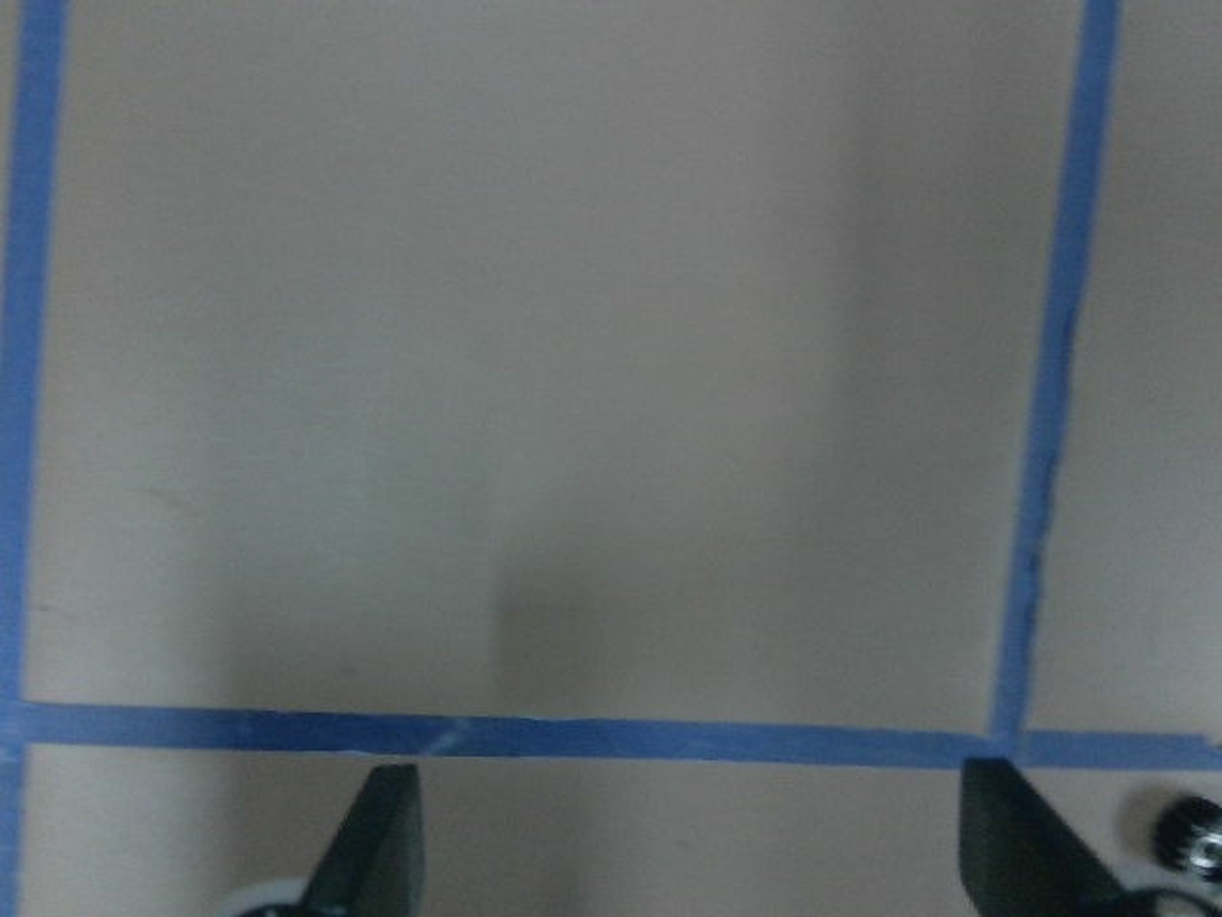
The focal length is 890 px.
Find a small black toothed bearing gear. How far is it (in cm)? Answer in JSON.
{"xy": [1190, 826], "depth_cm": 23.1}
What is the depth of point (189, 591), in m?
0.210
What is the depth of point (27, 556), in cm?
20.6
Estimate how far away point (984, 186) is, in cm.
21.8
